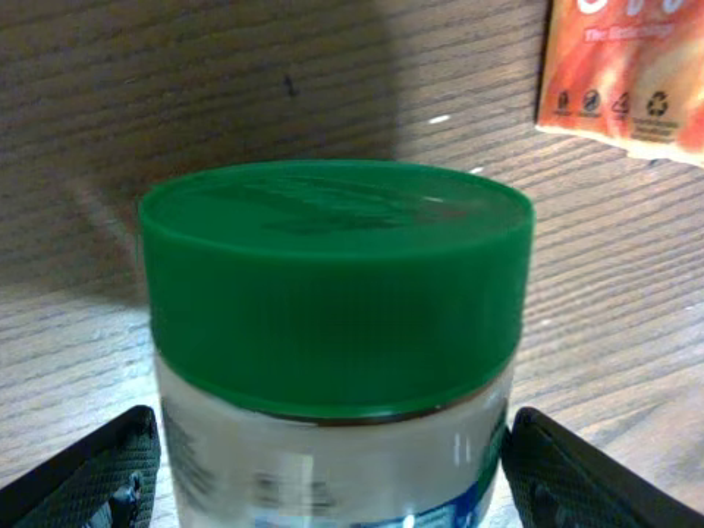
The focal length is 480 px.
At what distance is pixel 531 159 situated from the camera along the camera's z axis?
130mm

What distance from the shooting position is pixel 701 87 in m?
0.085

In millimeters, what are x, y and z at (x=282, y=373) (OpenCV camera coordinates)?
(-10, 16, 68)

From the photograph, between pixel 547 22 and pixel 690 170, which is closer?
pixel 547 22

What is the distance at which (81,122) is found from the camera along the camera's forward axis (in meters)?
0.096

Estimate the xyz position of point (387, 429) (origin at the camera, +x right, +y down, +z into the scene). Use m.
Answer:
(0.005, 0.025, 0.071)

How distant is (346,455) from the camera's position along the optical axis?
0.071 meters

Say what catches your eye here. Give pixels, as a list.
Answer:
- clear jar (333, 279)

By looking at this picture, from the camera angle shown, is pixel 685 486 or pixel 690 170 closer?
pixel 690 170

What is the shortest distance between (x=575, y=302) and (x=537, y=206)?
3.9cm

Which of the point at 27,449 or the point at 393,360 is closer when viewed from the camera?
the point at 393,360

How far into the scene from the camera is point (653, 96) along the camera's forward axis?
0.309 ft

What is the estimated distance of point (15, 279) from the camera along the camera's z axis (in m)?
0.103

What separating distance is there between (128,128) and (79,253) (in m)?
0.031

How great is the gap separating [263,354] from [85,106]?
0.223 feet

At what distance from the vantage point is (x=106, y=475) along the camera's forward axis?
0.247 ft

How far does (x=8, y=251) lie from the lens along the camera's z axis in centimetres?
10.1

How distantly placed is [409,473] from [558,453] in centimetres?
2.3
